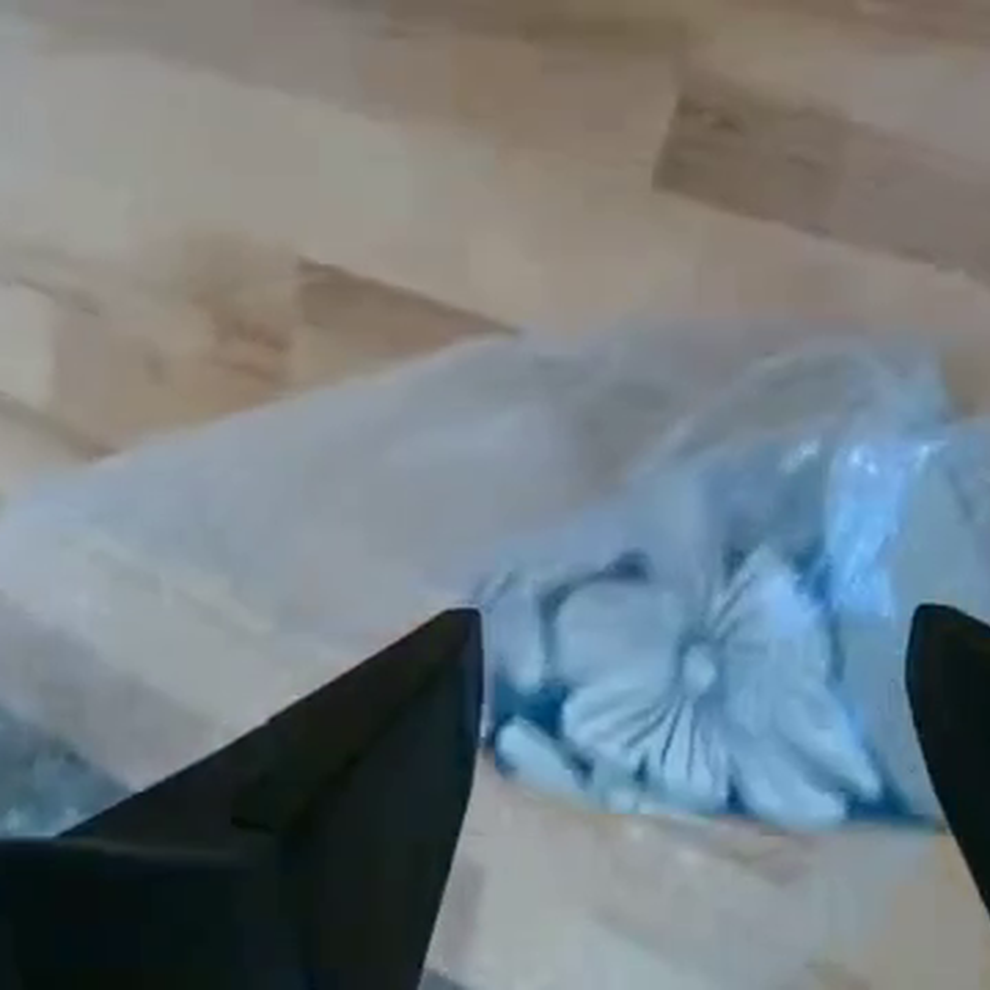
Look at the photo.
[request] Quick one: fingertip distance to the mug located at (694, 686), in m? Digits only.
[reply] 0.13
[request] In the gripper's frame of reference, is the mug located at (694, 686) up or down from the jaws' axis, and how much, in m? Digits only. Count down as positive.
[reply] 0.07
